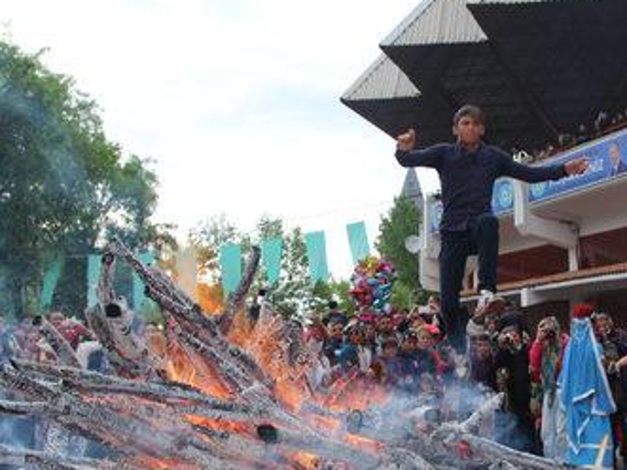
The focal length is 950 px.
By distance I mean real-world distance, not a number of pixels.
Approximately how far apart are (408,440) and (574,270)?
70.3ft

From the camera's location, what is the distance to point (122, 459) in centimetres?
674

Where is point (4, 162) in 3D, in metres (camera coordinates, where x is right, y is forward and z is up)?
(-11.30, 35.79, 2.64)

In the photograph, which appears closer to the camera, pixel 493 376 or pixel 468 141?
pixel 468 141

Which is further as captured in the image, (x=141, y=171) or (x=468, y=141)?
(x=141, y=171)

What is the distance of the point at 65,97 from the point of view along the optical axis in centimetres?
4005

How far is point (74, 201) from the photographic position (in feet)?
131

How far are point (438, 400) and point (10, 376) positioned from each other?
10.8ft

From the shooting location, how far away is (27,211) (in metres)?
36.9

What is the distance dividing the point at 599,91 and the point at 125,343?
26.5 meters

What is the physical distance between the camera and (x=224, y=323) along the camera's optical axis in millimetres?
7648

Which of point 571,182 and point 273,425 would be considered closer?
point 273,425

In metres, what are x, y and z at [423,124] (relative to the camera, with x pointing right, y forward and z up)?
(3.99, 34.64, 4.00)

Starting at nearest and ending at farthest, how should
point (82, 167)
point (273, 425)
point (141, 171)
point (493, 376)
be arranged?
point (273, 425), point (493, 376), point (82, 167), point (141, 171)

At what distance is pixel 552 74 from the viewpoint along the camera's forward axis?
2968cm

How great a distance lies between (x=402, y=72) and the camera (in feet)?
111

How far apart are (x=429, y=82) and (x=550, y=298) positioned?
845 centimetres

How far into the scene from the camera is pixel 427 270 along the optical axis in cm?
3368

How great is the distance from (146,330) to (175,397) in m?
2.97

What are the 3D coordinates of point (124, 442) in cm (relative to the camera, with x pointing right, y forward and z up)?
(-128, 644, -141)

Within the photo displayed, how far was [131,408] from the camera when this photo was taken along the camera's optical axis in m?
6.46

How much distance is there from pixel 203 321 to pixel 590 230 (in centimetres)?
2123

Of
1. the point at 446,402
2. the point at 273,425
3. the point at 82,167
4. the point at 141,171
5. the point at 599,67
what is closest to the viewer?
the point at 273,425
